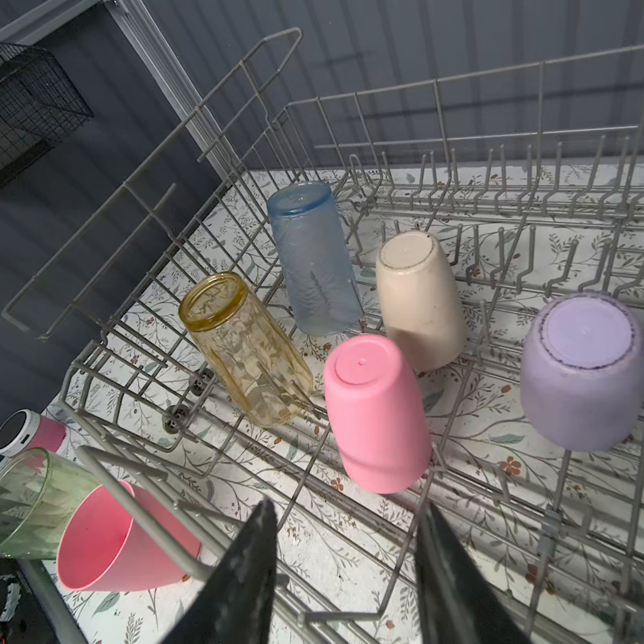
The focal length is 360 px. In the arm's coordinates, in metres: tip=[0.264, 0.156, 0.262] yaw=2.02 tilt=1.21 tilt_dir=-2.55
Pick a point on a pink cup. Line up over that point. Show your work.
Pink cup: pixel (373, 394)
Where the gripper would land: (459, 603)
Offset right in the picture ≈ -0.019 m
Offset up in the picture ≈ 0.097 m
Picture right, in the arm's axes = (cos(yaw), sin(yaw)) = (cos(2.02), sin(2.02)) = (-0.434, 0.901)
Picture up, in the arm's axes = (-sin(yaw), cos(yaw)) = (-0.901, -0.434)
Move = offset right × picture right + offset up × picture up = -0.019 × (-0.434, 0.901) + 0.097 × (-0.901, -0.434) = (-0.079, -0.059) m
Target = tip + move = (0.264, 0.156) + (-0.079, -0.059) = (0.185, 0.097) m
Distance to move = √((-0.079)² + (-0.059)²) = 0.099 m
Already lined up (within 0.02 m)? 0.099 ≥ 0.02, so no
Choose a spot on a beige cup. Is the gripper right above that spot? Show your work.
Beige cup: pixel (419, 298)
Where the gripper would land: (459, 603)
Offset right in the picture ≈ 0.022 m, after correcting for the viewing angle (in raw pixels, the point is left of the landing spot)
Offset up in the picture ≈ 0.177 m
Picture right, in the arm's axes = (cos(yaw), sin(yaw)) = (cos(2.02), sin(2.02)) = (-0.434, 0.901)
Picture up, in the arm's axes = (-sin(yaw), cos(yaw)) = (-0.901, -0.434)
Move = offset right × picture right + offset up × picture up = 0.022 × (-0.434, 0.901) + 0.177 × (-0.901, -0.434) = (-0.169, -0.057) m
Target = tip + move = (0.264, 0.156) + (-0.169, -0.057) = (0.095, 0.099) m
Distance to move = √((-0.169)² + (-0.057)²) = 0.178 m
Lined up (within 0.02 m)? 0.178 ≥ 0.02, so no
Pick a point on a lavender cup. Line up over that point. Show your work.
Lavender cup: pixel (584, 356)
Where the gripper would land: (459, 603)
Offset right in the picture ≈ 0.106 m
Offset up in the picture ≈ 0.089 m
Picture right, in the arm's axes = (cos(yaw), sin(yaw)) = (cos(2.02), sin(2.02)) = (-0.434, 0.901)
Picture up, in the arm's axes = (-sin(yaw), cos(yaw)) = (-0.901, -0.434)
Move = offset right × picture right + offset up × picture up = 0.106 × (-0.434, 0.901) + 0.089 × (-0.901, -0.434) = (-0.126, 0.057) m
Target = tip + move = (0.264, 0.156) + (-0.126, 0.057) = (0.138, 0.213) m
Distance to move = √((-0.126)² + 0.057²) = 0.138 m
Already lined up (within 0.02 m)? 0.138 ≥ 0.02, so no
